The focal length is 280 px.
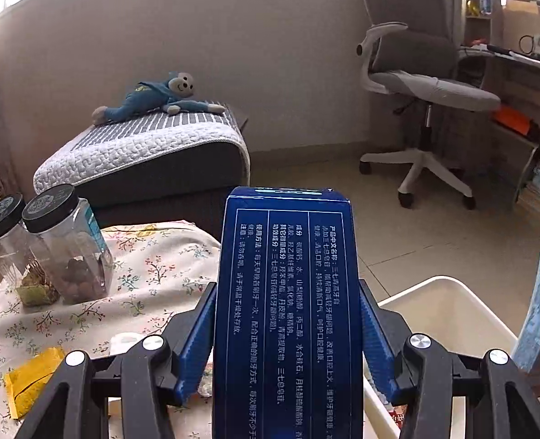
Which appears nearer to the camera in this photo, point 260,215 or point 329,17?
point 260,215

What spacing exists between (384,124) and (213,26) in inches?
37.55

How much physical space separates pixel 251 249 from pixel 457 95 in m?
0.977

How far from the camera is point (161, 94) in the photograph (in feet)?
2.653

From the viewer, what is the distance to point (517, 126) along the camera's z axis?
0.945m

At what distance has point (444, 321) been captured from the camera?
0.367m

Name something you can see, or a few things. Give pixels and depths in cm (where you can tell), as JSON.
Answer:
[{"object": "white bin", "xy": [469, 305], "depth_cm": 32.3}, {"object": "carton", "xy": [539, 313]}, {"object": "dark blue box", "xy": [287, 318], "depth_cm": 9.7}, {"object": "flowered tablecloth", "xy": [147, 276], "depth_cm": 39.6}]

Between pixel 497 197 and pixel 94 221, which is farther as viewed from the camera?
pixel 497 197

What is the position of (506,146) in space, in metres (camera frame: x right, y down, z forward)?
(1.366, -0.432, 1.155)

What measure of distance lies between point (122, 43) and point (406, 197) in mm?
1329

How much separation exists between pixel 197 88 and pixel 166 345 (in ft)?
3.942

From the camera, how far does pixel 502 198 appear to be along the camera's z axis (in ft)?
3.447

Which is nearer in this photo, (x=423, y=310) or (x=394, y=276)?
(x=423, y=310)

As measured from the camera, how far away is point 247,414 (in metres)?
0.082

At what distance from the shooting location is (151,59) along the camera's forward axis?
3.131 ft

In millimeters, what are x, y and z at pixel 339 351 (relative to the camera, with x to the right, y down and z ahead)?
(25, 48, 92)

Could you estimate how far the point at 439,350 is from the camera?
0.066 meters

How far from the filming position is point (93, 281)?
34.8 cm
